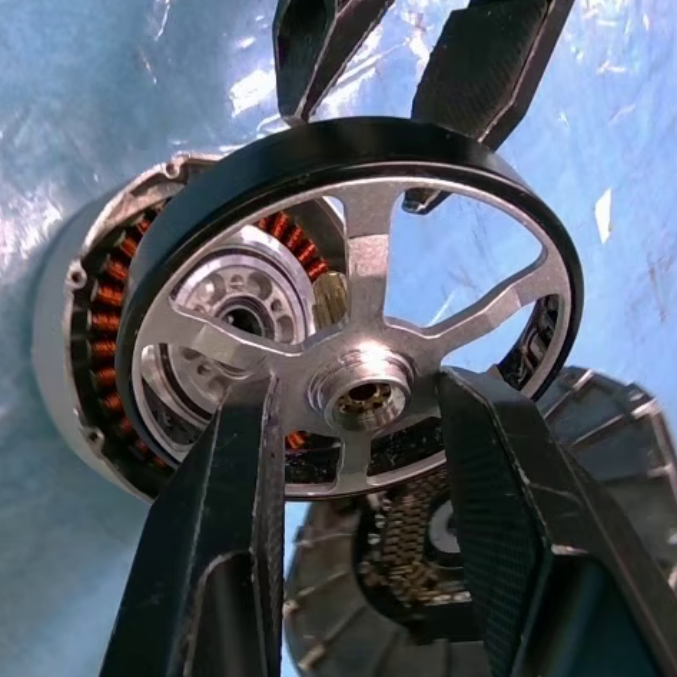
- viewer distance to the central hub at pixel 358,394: 4.0 inches
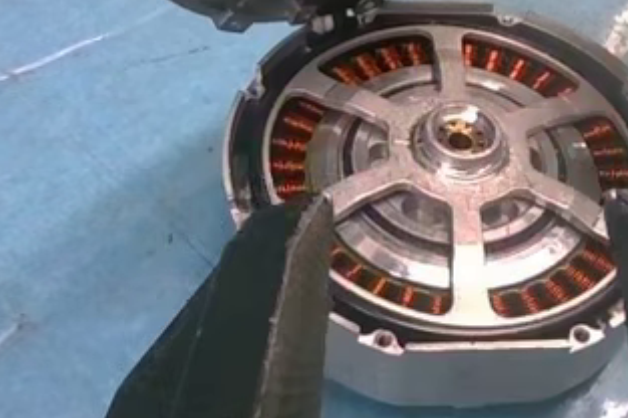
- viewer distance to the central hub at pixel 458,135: 6.8 inches
